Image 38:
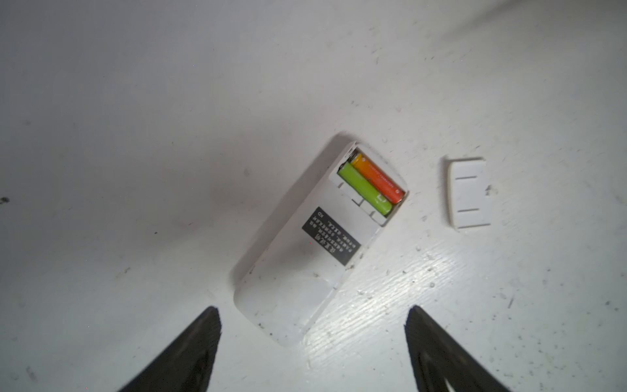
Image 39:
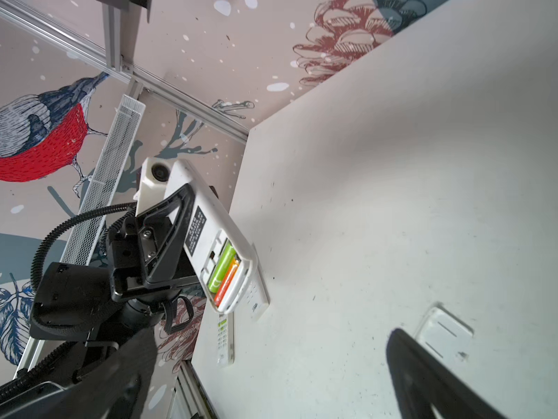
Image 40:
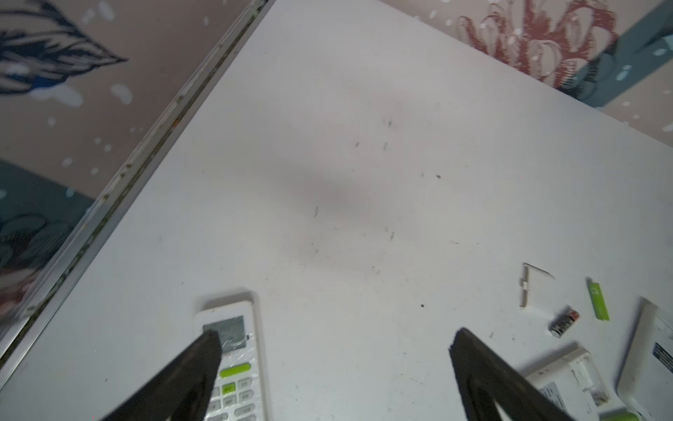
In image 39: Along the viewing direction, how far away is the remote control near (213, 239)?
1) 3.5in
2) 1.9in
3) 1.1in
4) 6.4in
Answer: 4)
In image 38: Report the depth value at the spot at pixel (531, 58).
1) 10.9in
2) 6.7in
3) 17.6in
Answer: 2)
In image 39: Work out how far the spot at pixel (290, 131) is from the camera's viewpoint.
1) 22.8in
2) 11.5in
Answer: 1)
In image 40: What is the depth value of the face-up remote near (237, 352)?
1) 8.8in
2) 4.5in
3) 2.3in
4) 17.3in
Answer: 1)
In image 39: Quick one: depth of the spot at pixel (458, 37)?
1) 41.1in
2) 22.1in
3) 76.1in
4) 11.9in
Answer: 4)
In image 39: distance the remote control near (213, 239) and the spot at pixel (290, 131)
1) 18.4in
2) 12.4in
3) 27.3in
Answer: 1)
